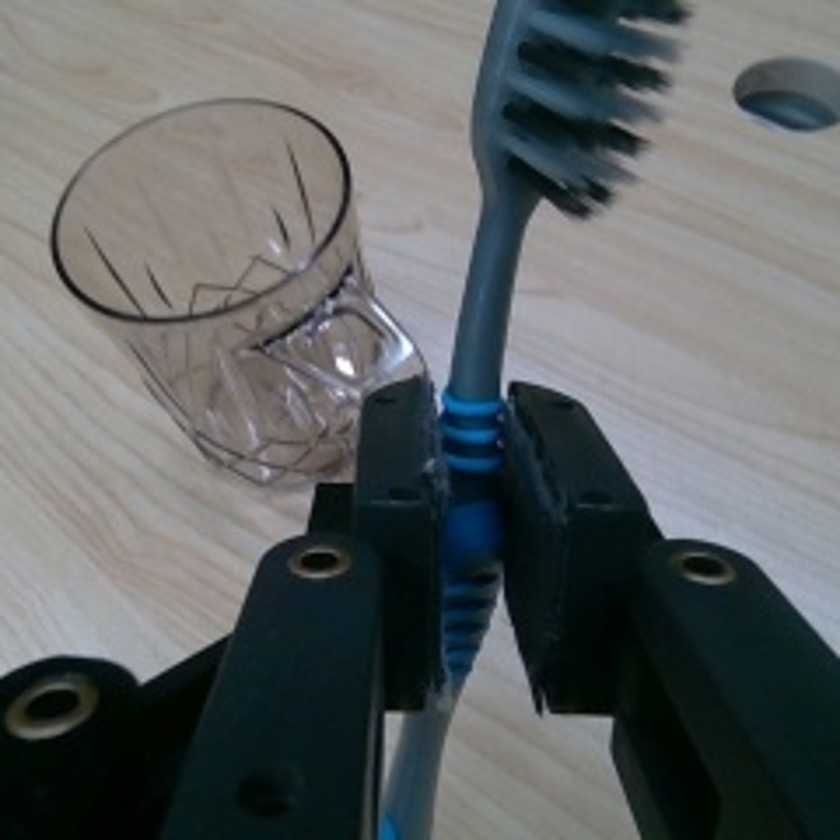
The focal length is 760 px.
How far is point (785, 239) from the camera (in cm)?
29.1
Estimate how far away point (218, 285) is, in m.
0.257
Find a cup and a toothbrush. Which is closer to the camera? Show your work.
Cup: pixel (208, 229), depth ≈ 23.7 cm
Toothbrush: pixel (579, 54), depth ≈ 7.8 cm
Depths: 7.8 < 23.7
Answer: toothbrush
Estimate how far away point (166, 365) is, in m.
0.188
